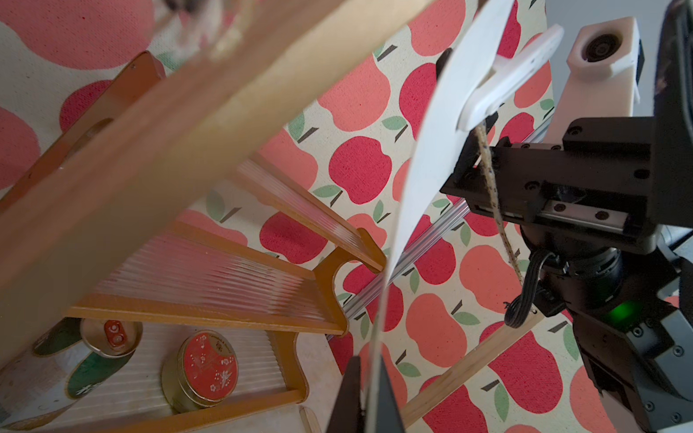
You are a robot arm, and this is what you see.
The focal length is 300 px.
Q: Would you say the spot at pixel (82, 332) sits under 500 millimeters away from the camera?
A: yes
Q: How far would I have to move to get from the spot at pixel (28, 91) to the spot at pixel (228, 388) in a straight line?
A: approx. 422 millimeters
Q: Need the closer of the spot at pixel (332, 206) and the spot at pixel (228, 388) to the camera.
A: the spot at pixel (228, 388)
Q: What's the range from the camera to the spot at pixel (232, 152)?
A: approx. 58 millimeters
Q: What is the depth value of the spot at pixel (28, 91)?
A: approx. 341 millimeters
Q: How far back from the lens is the spot at pixel (31, 411)?
A: approx. 274 millimeters
Q: What's the distance to the spot at pixel (17, 66) from the camera position?
A: approx. 326 millimeters
Q: need distance the spot at pixel (332, 206) to the spot at pixel (82, 332)
A: approx. 473 millimeters
